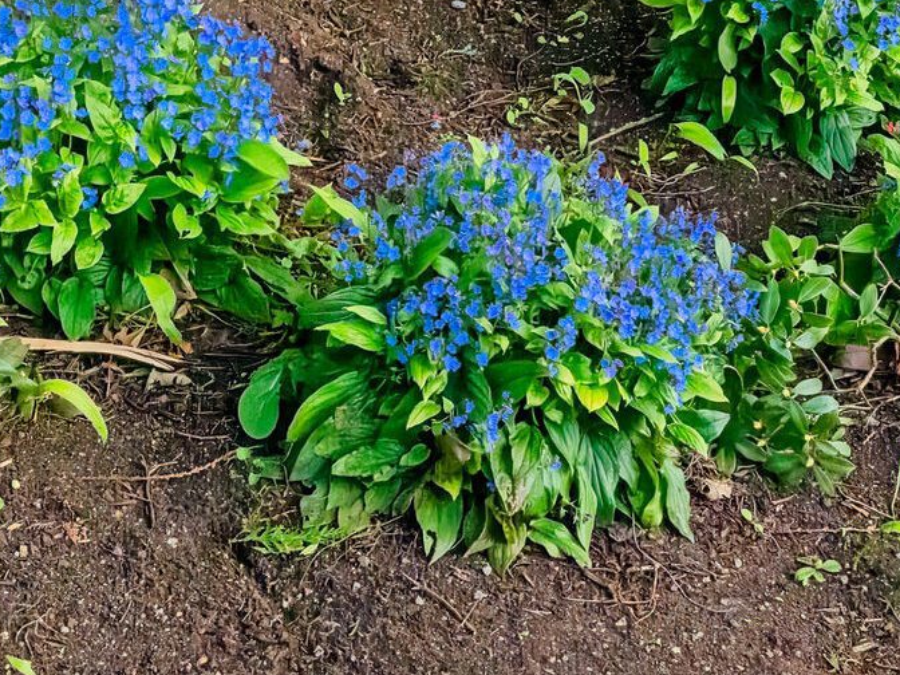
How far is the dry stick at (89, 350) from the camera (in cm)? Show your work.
Endpoints: (17, 339), (179, 362)
Actual span ≈ 33.0 cm
Apparent span = sqrt((179 - 17)^2 + (362 - 339)^2) = 164 px
Focal length ≈ 1590 px
Depth = focal length * actual span / apparent span = 1590 * 33.0 / 164 = 319.9 cm
